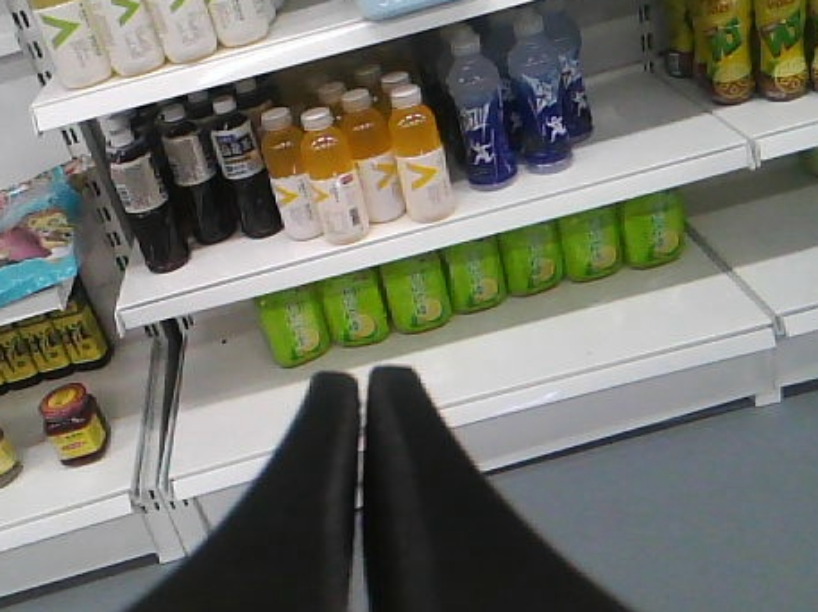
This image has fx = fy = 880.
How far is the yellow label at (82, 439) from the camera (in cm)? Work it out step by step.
True size ~ 7.1 cm
Edge pixels: (58, 451), (104, 429)
Size in pixels = sqrt((104 - 58)**2 + (451 - 429)**2) = 51 px
Depth = focal length * true size / size in pixels = 880 * 7.1 / 51 = 122.5 cm
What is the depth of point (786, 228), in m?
1.429
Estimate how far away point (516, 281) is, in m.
1.438
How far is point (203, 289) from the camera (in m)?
1.118
